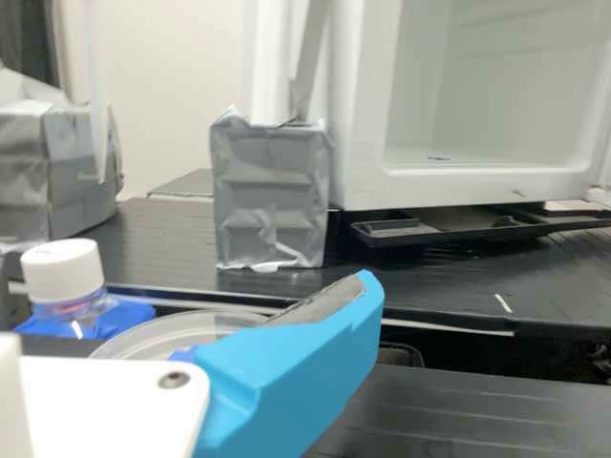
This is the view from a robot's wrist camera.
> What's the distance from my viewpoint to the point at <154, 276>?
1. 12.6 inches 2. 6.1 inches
1
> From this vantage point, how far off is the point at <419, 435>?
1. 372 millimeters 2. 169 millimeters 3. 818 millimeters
2
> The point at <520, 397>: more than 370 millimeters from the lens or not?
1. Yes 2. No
2
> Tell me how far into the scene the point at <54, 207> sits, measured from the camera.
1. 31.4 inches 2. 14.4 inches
2
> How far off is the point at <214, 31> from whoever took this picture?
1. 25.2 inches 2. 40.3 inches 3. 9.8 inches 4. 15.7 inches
2
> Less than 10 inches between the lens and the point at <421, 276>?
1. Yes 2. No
2
